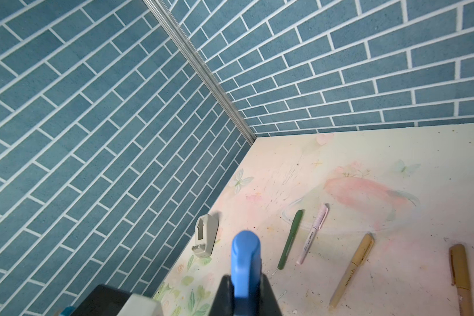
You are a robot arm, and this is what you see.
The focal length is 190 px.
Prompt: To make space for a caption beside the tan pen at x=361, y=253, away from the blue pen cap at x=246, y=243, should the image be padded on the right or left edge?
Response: right

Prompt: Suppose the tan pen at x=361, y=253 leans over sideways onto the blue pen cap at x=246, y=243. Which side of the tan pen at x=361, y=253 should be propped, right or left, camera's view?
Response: left

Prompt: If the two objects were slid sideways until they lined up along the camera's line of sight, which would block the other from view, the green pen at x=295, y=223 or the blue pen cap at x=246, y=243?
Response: the blue pen cap

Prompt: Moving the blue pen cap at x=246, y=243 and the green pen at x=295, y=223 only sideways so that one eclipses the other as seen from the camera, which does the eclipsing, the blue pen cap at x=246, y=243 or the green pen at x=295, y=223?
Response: the blue pen cap

